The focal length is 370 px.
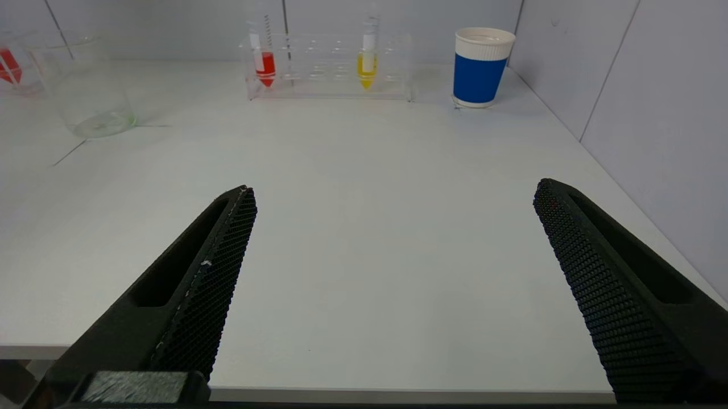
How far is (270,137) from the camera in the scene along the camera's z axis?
17.43 inches

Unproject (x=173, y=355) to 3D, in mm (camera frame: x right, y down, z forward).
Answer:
(-38, 28, 72)

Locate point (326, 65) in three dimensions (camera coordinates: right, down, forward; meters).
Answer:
(-0.066, -0.234, 0.602)

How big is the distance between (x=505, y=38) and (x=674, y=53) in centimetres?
21.6

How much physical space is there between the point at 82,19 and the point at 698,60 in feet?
2.780

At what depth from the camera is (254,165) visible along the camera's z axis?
0.394 meters

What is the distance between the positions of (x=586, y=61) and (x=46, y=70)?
23.59 inches

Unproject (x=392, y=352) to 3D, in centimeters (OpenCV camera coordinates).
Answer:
(1.6, 8.8, 22.8)

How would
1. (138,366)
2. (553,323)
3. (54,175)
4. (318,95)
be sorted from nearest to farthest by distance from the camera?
1. (138,366)
2. (553,323)
3. (54,175)
4. (318,95)

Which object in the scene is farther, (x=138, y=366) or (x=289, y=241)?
(x=289, y=241)

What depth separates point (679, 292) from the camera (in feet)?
0.259

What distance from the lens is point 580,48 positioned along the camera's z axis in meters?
0.445

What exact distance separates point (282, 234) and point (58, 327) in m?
0.158

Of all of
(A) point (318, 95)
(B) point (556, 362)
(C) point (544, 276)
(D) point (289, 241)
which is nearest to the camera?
(B) point (556, 362)

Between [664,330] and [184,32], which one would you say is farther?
[184,32]

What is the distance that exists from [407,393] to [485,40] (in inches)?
18.28

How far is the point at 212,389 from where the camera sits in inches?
8.22

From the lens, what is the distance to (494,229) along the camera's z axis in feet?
1.045

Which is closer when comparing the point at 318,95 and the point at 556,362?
the point at 556,362

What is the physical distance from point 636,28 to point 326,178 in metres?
0.331

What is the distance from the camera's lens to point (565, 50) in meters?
0.481

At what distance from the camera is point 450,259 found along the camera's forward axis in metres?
0.290

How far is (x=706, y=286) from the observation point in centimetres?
27.5
